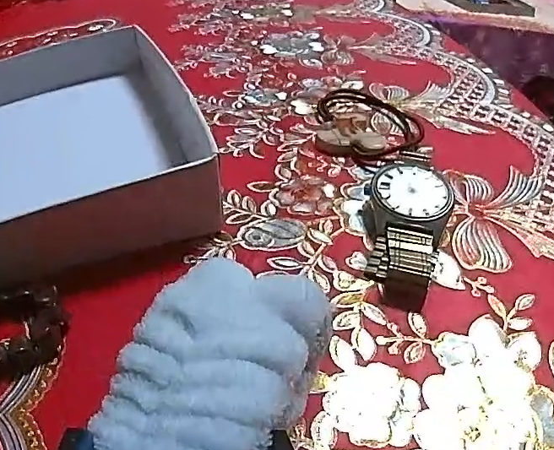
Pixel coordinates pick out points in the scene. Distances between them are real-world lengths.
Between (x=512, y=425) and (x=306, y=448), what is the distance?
6.5 centimetres

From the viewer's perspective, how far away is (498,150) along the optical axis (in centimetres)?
26.2

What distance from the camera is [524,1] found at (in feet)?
6.08

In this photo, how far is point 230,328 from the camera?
0.379 feet

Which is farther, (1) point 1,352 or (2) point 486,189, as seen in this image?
(2) point 486,189

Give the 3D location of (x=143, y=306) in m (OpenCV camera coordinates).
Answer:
(-0.046, 0.028, 0.176)

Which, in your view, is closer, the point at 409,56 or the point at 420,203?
the point at 420,203

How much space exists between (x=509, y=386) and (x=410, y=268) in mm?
52

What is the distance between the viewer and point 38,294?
0.17m

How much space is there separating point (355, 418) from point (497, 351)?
0.06 metres

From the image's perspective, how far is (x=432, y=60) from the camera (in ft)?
1.20

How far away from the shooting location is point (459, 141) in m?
0.27

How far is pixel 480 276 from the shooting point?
0.19m

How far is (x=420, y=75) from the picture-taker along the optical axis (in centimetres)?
33.8

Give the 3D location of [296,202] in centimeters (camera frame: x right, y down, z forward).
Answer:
(0.8, -1.0, 22.2)

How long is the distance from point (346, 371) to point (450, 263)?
67 millimetres

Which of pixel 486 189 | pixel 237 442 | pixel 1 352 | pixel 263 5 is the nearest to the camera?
pixel 237 442

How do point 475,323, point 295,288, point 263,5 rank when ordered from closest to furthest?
point 295,288
point 475,323
point 263,5

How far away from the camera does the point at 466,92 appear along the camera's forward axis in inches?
12.63

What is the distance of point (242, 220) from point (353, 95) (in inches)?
5.14

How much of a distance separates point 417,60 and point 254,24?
0.15 m

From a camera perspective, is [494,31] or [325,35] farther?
[494,31]

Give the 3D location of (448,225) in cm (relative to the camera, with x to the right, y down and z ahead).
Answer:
(7.2, -0.2, 21.1)
